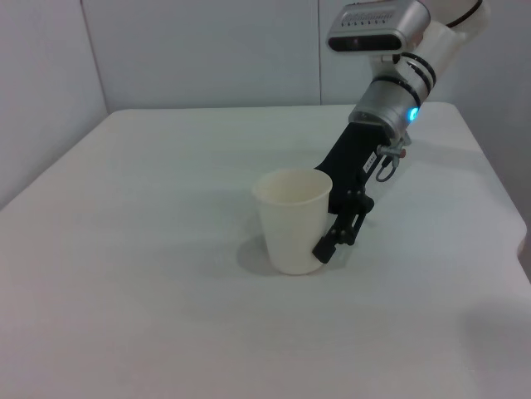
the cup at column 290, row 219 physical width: 5.9 centimetres.
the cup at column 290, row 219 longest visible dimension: 9.8 centimetres.
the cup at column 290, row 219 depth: 42.9 centimetres.
